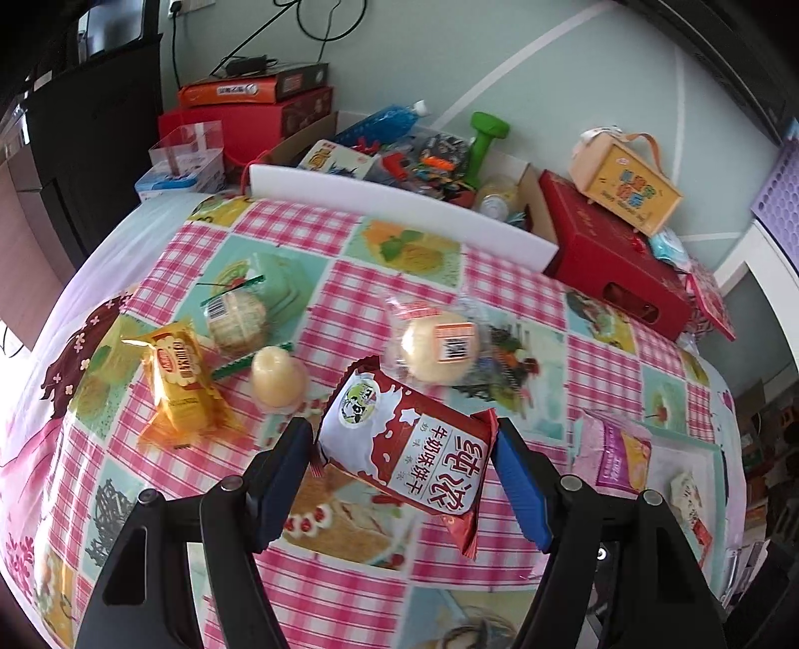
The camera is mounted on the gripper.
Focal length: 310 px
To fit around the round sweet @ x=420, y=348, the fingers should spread 5.6 centimetres.
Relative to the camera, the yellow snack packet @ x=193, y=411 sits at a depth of 15.6 centimetres.
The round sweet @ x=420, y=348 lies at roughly 21.5 centimetres from the camera.
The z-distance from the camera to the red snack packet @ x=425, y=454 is 10.8 centimetres.
